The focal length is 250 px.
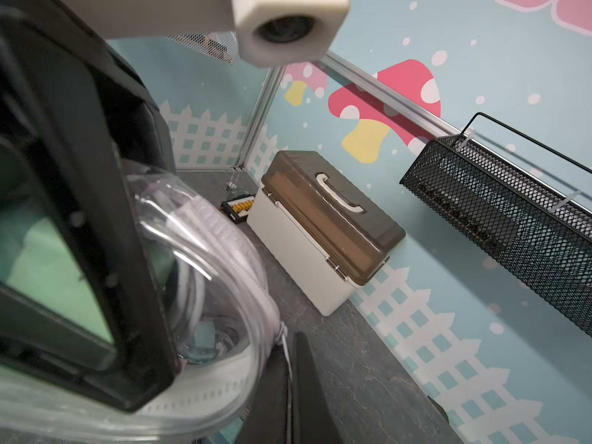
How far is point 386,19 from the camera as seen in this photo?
1.892ft

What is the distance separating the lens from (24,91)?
0.039 metres

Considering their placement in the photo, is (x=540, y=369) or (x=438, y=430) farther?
(x=438, y=430)

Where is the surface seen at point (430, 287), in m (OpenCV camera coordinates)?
(0.304, 0.138, 0.584)

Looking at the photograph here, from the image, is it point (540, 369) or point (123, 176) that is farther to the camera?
point (540, 369)

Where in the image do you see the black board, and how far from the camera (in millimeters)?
(239, 204), 687 millimeters

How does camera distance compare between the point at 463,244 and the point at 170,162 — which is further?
the point at 463,244

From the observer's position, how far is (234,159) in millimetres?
928

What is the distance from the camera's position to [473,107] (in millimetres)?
500

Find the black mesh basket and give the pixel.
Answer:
[531,231]

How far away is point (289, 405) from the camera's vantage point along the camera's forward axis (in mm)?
70

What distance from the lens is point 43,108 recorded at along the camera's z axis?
41 mm

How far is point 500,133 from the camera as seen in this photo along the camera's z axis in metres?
0.476

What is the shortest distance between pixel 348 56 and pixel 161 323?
0.740 meters

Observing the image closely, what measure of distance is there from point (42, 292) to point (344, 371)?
0.545m

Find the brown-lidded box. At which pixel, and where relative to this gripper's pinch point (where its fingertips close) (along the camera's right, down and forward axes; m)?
(296, 253), offset (0.004, 0.018, 0.477)

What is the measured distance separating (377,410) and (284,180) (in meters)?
0.470

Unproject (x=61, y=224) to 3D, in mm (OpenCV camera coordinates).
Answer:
(-47, 0, 47)

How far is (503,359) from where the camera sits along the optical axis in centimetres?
51.6

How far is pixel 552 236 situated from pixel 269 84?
75.0cm
